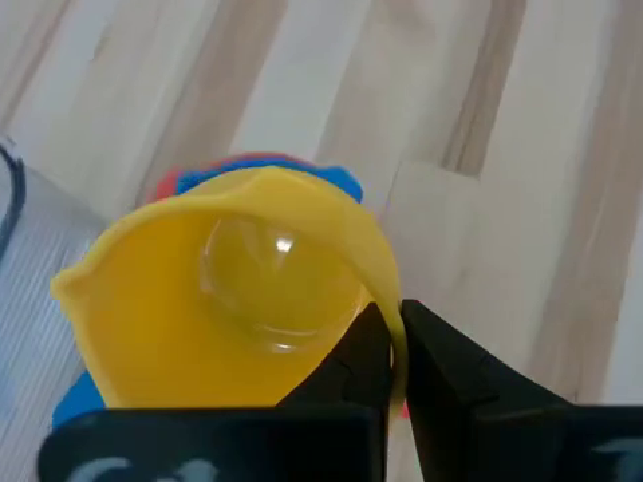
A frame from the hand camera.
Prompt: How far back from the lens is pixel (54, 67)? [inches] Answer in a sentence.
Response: Pixel (54, 67) lies at roughly 9.7 inches from the camera.

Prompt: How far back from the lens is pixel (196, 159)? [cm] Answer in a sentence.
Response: The camera sees pixel (196, 159) at a depth of 23.4 centimetres.

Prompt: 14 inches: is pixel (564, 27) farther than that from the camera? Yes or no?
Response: no

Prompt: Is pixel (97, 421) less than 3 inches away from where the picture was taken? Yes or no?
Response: yes

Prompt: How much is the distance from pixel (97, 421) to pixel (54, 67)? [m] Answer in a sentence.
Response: Going straight from pixel (97, 421) to pixel (54, 67) covers 0.268 metres.

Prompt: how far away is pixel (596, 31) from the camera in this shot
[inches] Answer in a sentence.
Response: Along the camera's viewing axis, pixel (596, 31) is 9.6 inches out.

